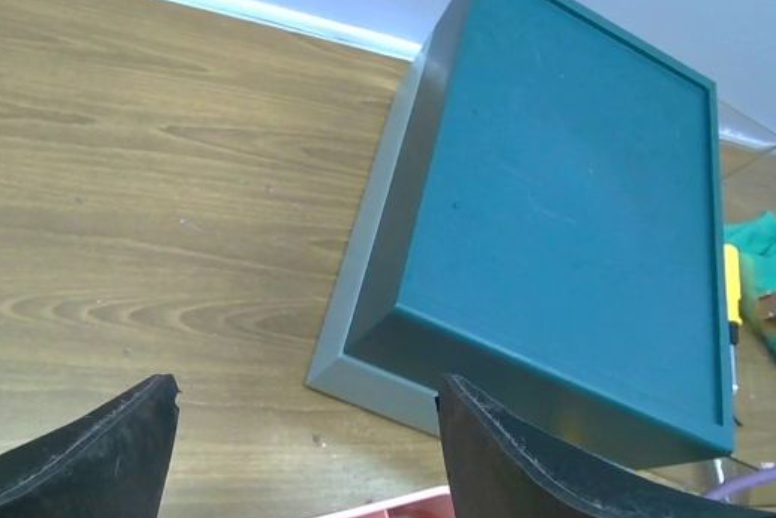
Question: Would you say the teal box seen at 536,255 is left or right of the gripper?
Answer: Right.

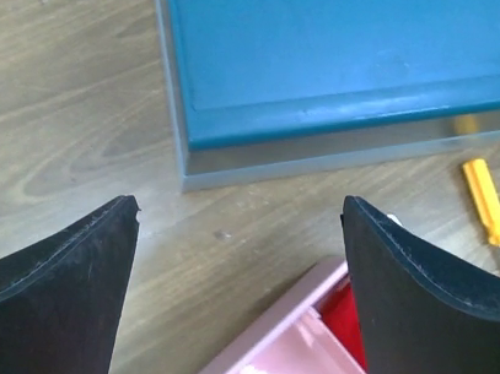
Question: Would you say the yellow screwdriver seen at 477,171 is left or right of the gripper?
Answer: Right.

